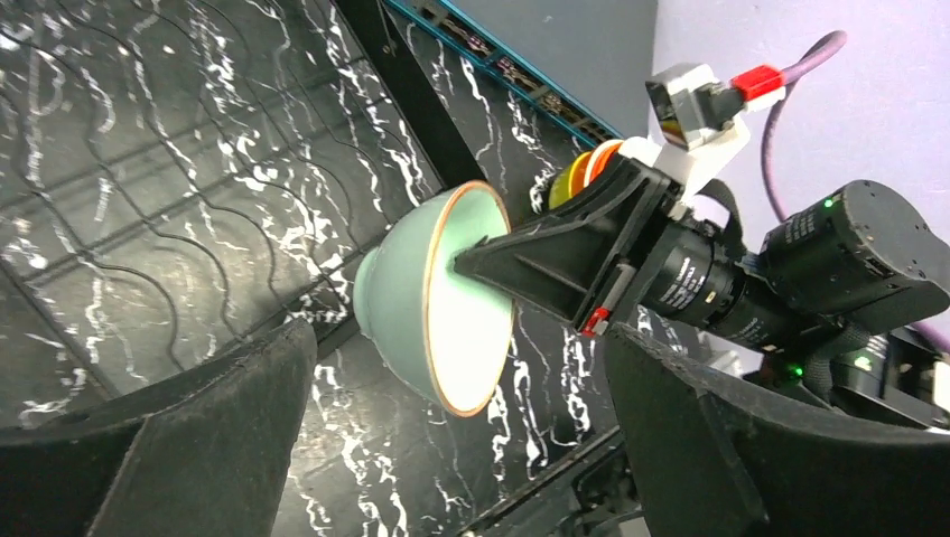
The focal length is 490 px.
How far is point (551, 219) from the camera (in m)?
0.293
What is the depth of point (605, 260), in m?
0.273
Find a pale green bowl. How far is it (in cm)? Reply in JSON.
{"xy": [424, 324], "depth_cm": 19.7}
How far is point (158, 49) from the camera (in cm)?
32.4
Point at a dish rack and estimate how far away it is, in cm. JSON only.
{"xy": [215, 168], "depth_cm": 33.5}
